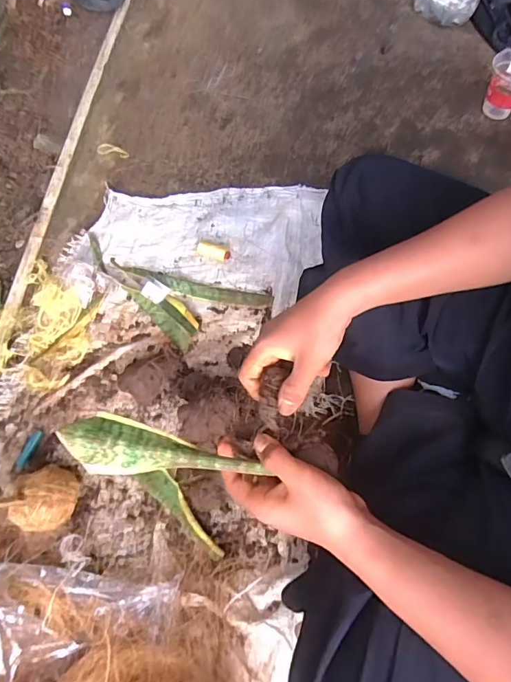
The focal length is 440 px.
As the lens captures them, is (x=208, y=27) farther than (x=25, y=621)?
Yes

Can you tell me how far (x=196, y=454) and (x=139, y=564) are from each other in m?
0.329

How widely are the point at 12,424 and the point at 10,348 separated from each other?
4.50 inches

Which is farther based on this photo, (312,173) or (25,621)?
(312,173)

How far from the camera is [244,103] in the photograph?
2.928 feet

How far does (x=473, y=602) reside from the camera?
0.343 metres

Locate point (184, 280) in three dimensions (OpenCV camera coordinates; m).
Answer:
(-0.117, -0.110, 0.758)

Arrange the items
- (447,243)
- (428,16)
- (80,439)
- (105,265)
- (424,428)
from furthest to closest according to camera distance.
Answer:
1. (428,16)
2. (105,265)
3. (424,428)
4. (447,243)
5. (80,439)

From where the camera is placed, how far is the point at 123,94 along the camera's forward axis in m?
0.952

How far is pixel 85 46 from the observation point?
0.946 meters

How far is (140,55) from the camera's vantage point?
95.4 centimetres

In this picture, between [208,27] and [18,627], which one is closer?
[18,627]

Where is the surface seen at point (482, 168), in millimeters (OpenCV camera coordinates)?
(462, -351, 798)

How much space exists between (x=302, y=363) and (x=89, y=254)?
1.758ft

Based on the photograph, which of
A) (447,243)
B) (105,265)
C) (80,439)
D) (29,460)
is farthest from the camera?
(105,265)

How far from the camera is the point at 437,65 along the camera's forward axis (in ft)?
2.898

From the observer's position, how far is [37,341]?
74.5 cm

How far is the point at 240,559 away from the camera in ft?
2.020

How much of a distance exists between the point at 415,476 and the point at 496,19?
3.472ft

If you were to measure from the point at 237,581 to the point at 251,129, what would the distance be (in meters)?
0.770

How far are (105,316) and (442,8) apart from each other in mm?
1008

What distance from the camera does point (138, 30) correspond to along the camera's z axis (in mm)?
962

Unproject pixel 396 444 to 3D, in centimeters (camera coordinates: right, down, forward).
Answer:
(16.7, 11.6, 51.7)
